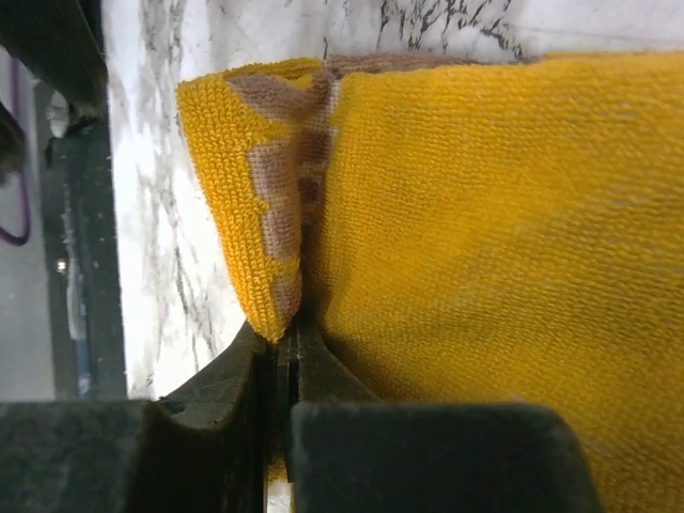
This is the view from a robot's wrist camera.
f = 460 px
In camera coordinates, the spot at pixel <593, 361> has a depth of 89 millimetres.
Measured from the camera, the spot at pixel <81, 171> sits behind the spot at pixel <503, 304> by 182 millimetres.
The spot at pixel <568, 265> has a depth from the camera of 88 millimetres.
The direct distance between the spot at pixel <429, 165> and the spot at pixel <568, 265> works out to 35 millimetres.
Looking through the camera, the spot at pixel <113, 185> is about 249 millimetres away.
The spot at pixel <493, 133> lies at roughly 95 millimetres from the camera.
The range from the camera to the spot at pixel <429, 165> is 105 millimetres.
